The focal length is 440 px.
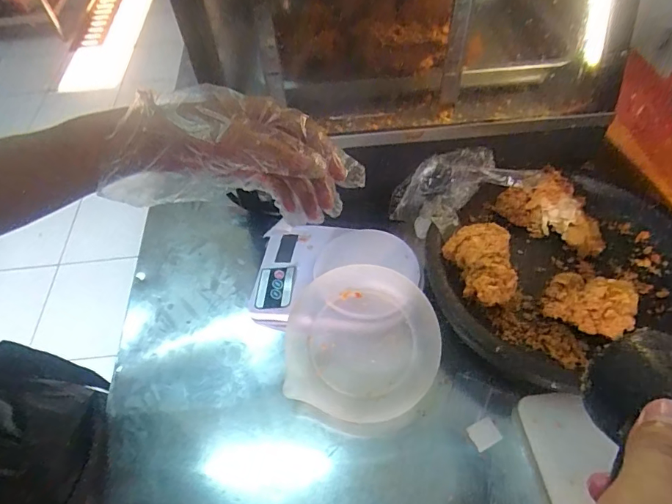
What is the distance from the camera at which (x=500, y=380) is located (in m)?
0.461

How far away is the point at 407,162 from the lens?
53.8 cm

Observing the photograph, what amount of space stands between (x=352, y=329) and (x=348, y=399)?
76mm

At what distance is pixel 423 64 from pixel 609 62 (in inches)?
8.20

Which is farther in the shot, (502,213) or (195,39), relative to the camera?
(502,213)

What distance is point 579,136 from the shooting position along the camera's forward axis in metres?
0.539

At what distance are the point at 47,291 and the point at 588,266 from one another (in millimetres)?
1697

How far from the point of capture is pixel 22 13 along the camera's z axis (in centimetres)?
221.6

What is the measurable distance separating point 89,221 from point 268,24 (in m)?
1.378

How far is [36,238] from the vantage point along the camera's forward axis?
5.050ft

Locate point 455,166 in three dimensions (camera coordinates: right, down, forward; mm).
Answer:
(144, -102, 529)

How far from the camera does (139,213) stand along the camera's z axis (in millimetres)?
1476

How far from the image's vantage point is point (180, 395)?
0.477 metres

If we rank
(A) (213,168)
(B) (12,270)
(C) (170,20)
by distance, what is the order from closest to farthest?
(A) (213,168), (B) (12,270), (C) (170,20)

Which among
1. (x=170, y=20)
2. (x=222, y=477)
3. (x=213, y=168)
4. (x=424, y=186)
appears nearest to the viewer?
(x=213, y=168)

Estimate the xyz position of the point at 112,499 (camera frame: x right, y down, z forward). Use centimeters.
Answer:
(-21.0, 23.3, 41.6)

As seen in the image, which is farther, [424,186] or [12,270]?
[12,270]

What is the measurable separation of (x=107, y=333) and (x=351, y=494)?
1.500m

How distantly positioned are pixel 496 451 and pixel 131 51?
2660 mm

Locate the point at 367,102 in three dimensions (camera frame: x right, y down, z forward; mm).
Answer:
(39, -187, 551)

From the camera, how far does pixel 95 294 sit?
5.241 ft

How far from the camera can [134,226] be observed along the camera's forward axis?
152.6 cm

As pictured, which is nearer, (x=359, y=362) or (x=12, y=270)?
(x=359, y=362)
